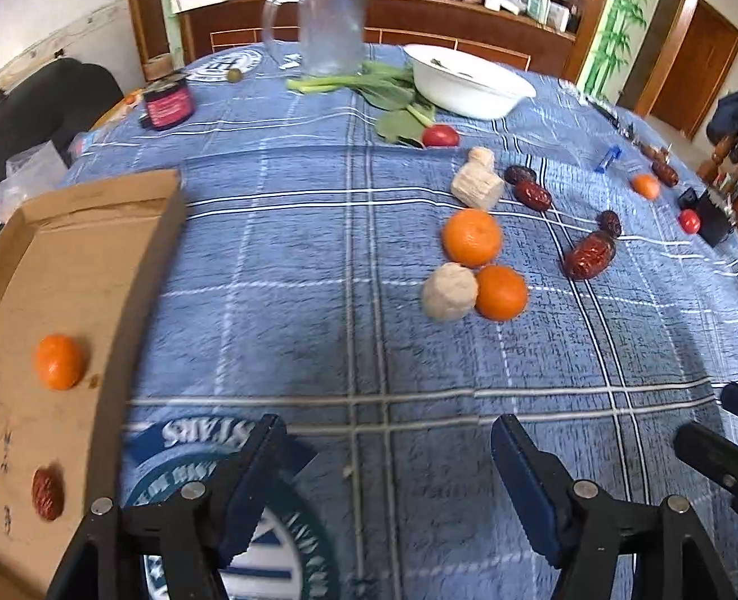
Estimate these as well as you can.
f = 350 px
foreground pick, pixel (470, 403) vs pixel (383, 514)	Pixel (383, 514)
pixel (180, 203) z distance from camera	0.210 m
point-to-point distance pixel (228, 533)–pixel (518, 284)	0.175 m
straight-line distance pixel (470, 403) to pixel (180, 203)	0.224 m
est. distance pixel (528, 356) to pixel (383, 514)	0.115 m
camera range to pixel (228, 533)	0.061 m
